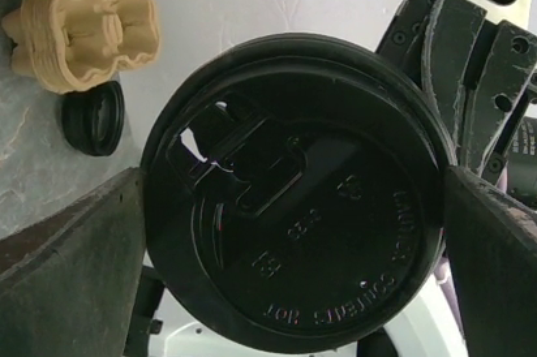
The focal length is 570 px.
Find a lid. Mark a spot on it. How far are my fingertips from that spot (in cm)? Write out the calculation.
Where the fingertips would meet: pixel (293, 178), depth ≈ 14.9 cm
Lid: pixel (297, 154), depth ≈ 14.5 cm
Ahead = object depth − fingertip depth = 14.5 − 14.9 = -0.4 cm
Right of the fingertips ≈ 0.1 cm
Down from the fingertips ≈ -0.7 cm
Straight-line distance = √(ahead² + right² + down²) = √((-0.4)² + 0.1² + (-0.7)²) = 0.8 cm
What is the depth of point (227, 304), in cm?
15.2
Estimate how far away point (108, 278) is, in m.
0.112
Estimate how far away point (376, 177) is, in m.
0.145
